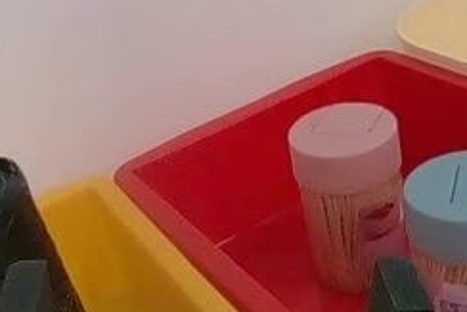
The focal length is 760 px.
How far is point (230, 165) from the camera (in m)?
0.411
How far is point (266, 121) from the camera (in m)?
0.411
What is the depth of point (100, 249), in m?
0.399
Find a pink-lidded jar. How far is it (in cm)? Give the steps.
Location: (347, 142)
Edge pixels: (339, 103), (362, 289)
Span in the image = sqrt((362 - 339)**2 + (289 - 103)**2) = 187 px
Actual span ~ 8.9 cm
Distance = focal length * actual span / span in the image = 760 * 8.9 / 187 = 36.2 cm
